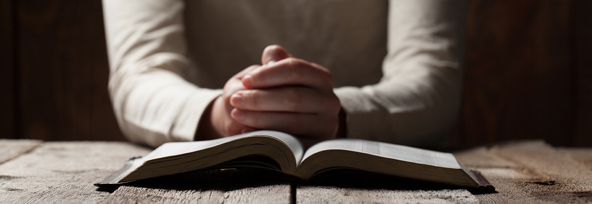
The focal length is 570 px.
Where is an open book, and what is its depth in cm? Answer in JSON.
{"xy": [297, 160], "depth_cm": 42.0}
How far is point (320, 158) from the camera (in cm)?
41.6
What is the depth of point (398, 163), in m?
0.414
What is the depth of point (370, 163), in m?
0.415
